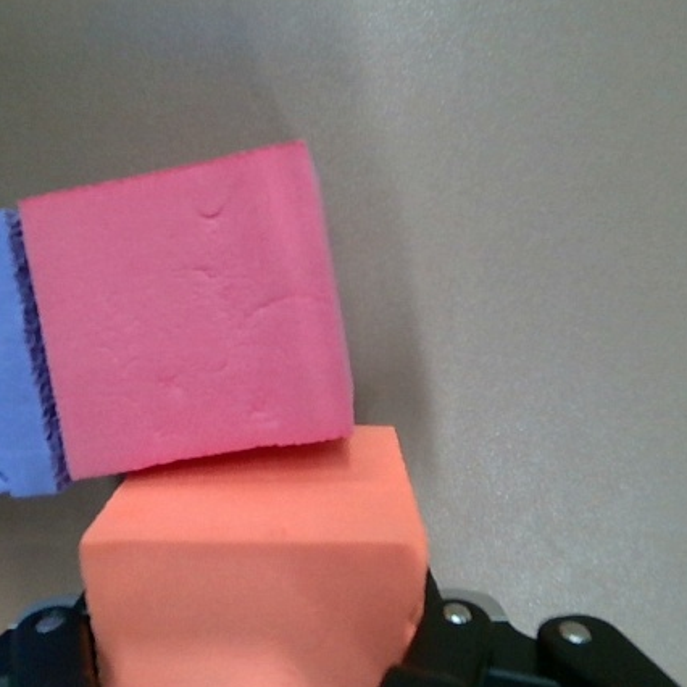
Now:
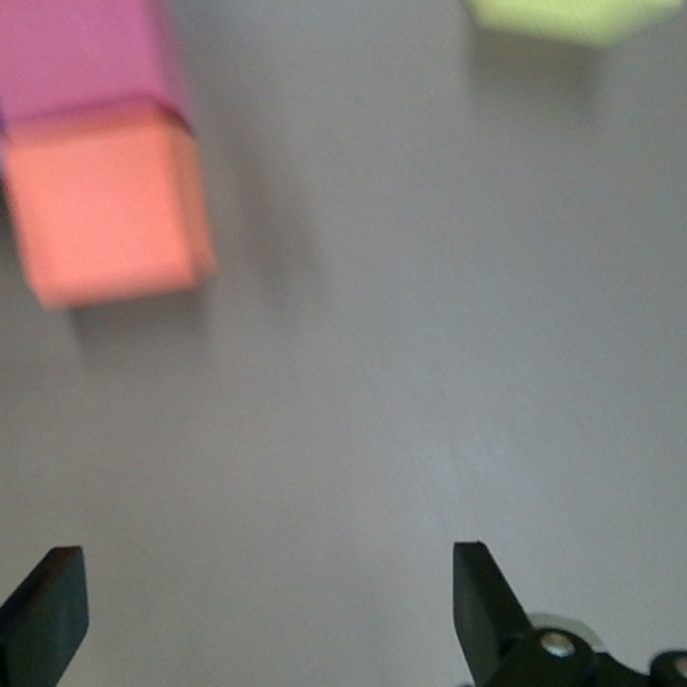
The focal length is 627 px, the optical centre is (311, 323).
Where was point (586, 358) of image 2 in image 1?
out of view
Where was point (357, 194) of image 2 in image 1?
[618, 545]
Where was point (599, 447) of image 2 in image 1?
out of view
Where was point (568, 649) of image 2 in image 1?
on the gripper
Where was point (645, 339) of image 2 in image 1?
out of view
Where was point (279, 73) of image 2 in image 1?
[510, 357]
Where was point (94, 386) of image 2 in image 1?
out of view
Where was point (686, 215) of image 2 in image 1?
out of view
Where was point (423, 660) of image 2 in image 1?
out of view
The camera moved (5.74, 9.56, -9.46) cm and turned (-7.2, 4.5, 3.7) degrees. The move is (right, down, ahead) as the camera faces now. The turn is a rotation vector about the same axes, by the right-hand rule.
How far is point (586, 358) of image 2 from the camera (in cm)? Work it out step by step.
Same point in image 1: out of view, so can't triangulate
Depth ≈ 30.5 cm
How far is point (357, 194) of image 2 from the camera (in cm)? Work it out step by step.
Same point in image 1: (618, 545)
Lens distortion: small
Corrected for the turn = (618, 545) rotated by (7.2, -4.5, -3.7) degrees = (560, 437)
Parallax in y = 437 - 194 = 243 px
Pixels from centre = 437 - 323 = 114 px
Depth = (focal length × move down - pixels from centre × move ahead) / parallax = (627 × 9.56 - 114 × (-9.46)) / 243 = (5994.12 - (-1078.44)) / 243 = 7072.56 / 243 = 29.1 cm
